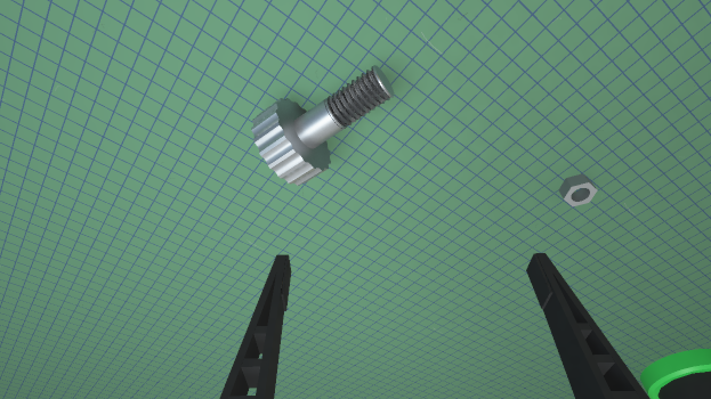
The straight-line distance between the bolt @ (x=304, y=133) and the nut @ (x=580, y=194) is 20 cm.
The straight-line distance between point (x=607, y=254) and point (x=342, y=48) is 27 cm.
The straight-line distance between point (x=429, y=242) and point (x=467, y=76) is 14 cm.
